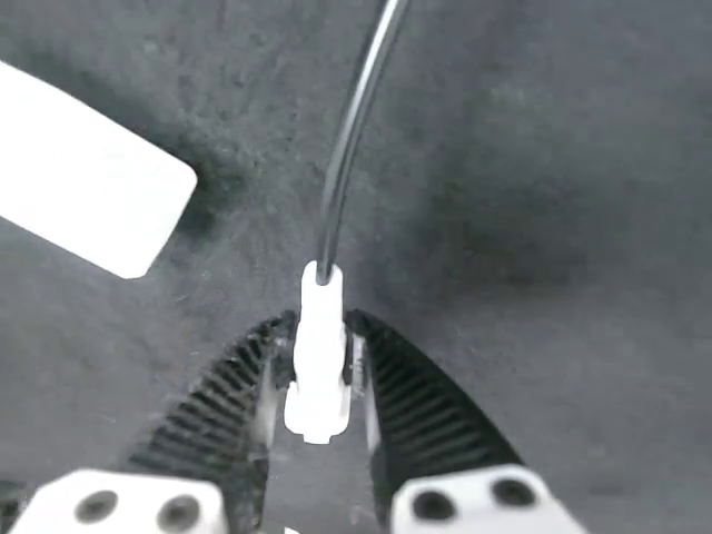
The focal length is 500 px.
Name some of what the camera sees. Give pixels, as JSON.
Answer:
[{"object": "black cord", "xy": [354, 134]}]

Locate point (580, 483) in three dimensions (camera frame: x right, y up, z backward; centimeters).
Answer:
(8.6, -8.3, -18.9)

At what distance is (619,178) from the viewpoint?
11.1 centimetres

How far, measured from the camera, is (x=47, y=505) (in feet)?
0.238

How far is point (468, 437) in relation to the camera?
8.9cm

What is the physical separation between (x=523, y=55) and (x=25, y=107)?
104 millimetres

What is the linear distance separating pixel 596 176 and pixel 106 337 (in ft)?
0.513

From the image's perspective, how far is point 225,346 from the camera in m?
0.167

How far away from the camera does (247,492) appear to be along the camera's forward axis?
0.085m

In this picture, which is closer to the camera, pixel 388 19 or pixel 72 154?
pixel 388 19

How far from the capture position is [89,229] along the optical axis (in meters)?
0.120

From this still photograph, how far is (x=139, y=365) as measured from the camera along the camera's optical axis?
0.591ft

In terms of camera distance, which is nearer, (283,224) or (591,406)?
(283,224)

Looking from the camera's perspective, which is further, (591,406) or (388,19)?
(591,406)

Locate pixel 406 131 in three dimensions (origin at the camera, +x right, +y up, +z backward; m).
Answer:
(0.012, 0.028, -0.110)

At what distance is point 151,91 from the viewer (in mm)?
112

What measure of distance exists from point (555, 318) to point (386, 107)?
76mm
